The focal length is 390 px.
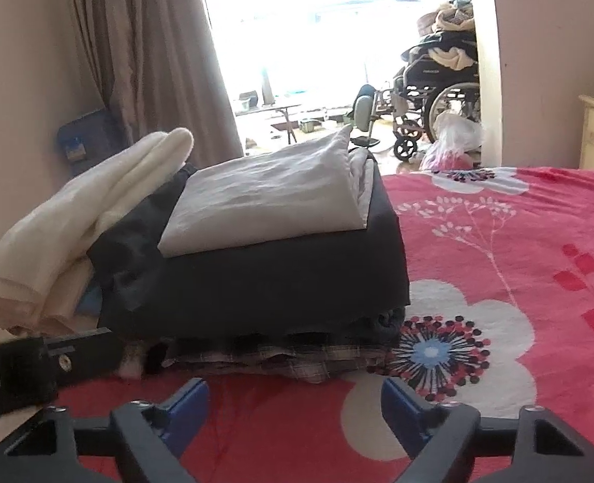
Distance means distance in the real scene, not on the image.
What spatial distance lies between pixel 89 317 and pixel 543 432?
0.41 m

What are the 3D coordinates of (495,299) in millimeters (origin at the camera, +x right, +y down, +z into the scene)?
(247, 67, 431)

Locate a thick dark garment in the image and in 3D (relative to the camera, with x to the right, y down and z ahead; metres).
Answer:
[290,290], at (-0.006, 0.042, 0.332)

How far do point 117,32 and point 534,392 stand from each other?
1.73 metres

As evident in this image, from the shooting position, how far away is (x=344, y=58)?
2971 millimetres

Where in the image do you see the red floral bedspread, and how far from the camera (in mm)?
[558, 273], 448 mm

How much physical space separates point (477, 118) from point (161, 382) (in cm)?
203.5

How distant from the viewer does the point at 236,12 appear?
2.77 metres

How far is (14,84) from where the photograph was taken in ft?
3.71

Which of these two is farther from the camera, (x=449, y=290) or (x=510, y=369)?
(x=449, y=290)

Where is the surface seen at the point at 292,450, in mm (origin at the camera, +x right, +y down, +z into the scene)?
(-4, 185, 309)

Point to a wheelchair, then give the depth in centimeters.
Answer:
(439, 87), 192.2 centimeters

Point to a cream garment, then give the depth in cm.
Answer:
(82, 232), 35.9 cm

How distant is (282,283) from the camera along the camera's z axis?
0.33m

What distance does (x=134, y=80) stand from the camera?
4.759ft

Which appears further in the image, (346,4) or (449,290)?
(346,4)

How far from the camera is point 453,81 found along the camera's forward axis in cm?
185.6

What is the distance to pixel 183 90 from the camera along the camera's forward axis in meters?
1.50

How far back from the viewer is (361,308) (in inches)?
12.83

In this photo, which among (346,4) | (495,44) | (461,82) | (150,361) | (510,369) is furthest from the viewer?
(346,4)

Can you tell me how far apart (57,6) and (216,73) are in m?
0.88

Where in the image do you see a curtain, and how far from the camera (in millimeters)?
[145,41], 1388 millimeters
